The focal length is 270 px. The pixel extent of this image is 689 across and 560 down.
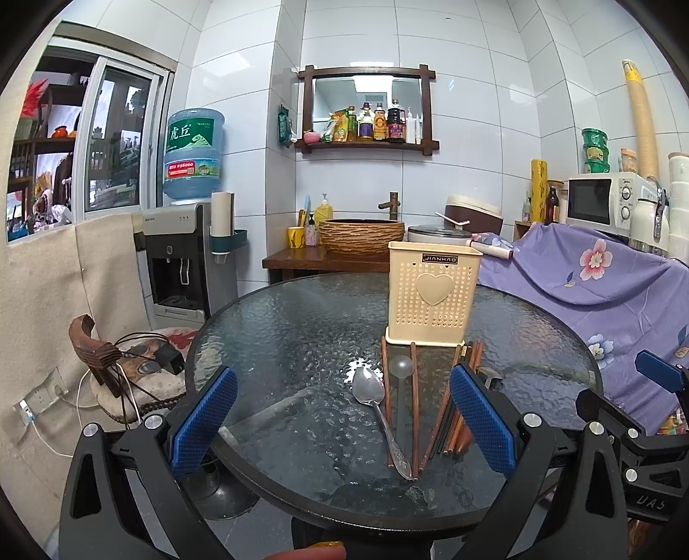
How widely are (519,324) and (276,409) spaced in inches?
19.59

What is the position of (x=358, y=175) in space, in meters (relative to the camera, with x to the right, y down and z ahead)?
(0.078, -0.624, 1.352)

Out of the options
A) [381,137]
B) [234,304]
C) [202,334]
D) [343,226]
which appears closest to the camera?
[202,334]

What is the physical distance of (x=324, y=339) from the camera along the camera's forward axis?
43.5cm

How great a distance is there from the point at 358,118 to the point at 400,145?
0.902ft

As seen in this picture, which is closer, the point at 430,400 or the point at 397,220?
the point at 430,400

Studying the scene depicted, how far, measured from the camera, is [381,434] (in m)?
0.240

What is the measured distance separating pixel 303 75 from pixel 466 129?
988 millimetres

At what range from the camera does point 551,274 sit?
78.8 cm

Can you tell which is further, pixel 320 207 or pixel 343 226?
pixel 320 207

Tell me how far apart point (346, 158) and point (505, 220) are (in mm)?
986

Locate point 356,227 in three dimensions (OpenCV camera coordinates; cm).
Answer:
(4.9, -24.5, 101.1)

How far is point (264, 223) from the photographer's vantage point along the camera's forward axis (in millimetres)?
1086

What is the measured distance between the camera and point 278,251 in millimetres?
1231

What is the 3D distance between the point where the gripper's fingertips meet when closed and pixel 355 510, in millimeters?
142

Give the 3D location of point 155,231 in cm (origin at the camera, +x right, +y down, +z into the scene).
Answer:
(-76.0, -23.7, 84.5)

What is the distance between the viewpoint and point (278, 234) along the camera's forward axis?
123.2cm

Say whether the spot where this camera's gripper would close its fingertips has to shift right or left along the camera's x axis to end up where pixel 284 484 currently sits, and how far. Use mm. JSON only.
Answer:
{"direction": "left", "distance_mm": 51}

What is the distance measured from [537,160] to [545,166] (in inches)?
2.26

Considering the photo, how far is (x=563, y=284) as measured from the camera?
718 mm

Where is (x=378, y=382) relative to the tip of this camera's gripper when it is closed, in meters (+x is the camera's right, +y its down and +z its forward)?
(0.040, 0.074, 0.165)

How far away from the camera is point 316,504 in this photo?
15.5 cm

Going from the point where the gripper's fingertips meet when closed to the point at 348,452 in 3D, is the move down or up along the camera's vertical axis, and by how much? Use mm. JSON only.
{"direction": "down", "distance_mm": 120}

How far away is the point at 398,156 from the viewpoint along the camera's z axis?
1289 millimetres

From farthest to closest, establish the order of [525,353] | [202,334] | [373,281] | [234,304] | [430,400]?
[373,281] > [234,304] > [202,334] > [525,353] > [430,400]

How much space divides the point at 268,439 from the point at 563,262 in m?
1.129

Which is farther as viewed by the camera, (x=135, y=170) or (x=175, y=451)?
(x=135, y=170)
